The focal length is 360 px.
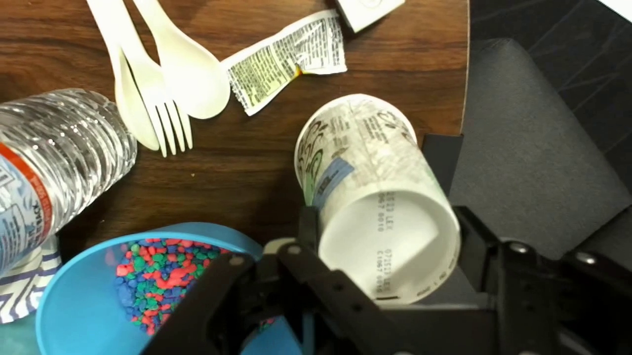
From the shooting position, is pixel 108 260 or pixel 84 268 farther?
pixel 108 260

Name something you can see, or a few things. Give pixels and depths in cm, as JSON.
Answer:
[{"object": "wrapper", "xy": [286, 59], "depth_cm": 23.2}]

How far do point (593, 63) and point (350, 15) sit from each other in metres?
1.468

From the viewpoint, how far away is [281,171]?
0.870 ft

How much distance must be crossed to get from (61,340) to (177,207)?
0.366ft

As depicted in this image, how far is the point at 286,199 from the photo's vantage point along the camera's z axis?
0.274 m

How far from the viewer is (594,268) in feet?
0.358

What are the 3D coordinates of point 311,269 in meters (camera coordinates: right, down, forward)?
(-0.002, 0.027, 0.107)

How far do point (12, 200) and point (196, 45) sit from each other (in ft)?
0.436

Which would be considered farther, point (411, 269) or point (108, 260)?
point (108, 260)

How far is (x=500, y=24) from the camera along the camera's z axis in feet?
4.060

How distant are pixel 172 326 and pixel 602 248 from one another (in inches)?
55.30

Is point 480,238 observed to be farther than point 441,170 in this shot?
No

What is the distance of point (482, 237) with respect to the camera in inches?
5.21

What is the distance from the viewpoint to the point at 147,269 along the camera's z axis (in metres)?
0.273

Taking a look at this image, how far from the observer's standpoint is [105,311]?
0.270 m

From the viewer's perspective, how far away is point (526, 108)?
3.104 feet

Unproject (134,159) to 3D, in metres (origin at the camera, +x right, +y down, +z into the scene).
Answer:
(-0.125, -0.014, 0.245)
